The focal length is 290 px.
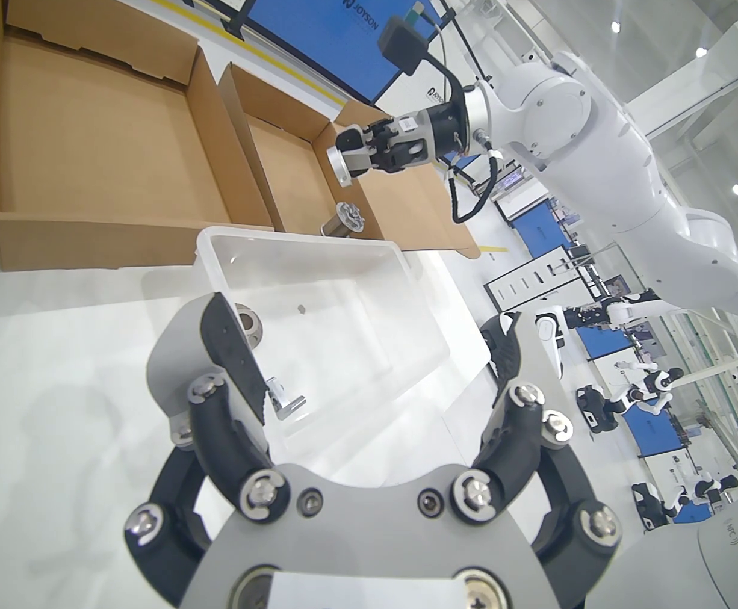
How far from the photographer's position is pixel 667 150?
3048 millimetres

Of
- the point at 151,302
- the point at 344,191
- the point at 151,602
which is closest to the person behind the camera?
the point at 151,602

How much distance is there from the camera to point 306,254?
34.7 cm

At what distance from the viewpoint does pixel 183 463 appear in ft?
0.259

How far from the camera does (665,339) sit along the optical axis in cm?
337.9

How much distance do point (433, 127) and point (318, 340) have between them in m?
0.299

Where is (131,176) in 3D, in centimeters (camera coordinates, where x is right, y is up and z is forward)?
(-25.6, 13.8, 28.8)

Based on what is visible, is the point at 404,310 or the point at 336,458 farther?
the point at 404,310

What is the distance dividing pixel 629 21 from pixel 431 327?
483.3 cm

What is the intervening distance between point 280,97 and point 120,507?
23.06 inches

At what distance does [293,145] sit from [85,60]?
31.8 centimetres

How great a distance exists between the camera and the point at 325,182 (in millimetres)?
576

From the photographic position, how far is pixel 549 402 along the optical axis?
0.084 metres

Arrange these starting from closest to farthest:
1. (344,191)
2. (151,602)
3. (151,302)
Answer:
1. (151,602)
2. (151,302)
3. (344,191)

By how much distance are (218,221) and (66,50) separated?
0.278 m

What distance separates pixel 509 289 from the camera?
2.832m

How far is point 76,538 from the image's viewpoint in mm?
168

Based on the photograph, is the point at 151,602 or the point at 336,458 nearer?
the point at 151,602

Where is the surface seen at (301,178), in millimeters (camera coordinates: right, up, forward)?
(-126, 235, 528)

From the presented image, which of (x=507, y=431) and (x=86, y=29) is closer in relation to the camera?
(x=507, y=431)

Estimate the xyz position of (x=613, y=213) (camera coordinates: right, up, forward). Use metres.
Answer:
(0.307, 0.114, 0.353)

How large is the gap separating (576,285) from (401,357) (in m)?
2.619

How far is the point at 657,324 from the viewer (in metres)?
3.453
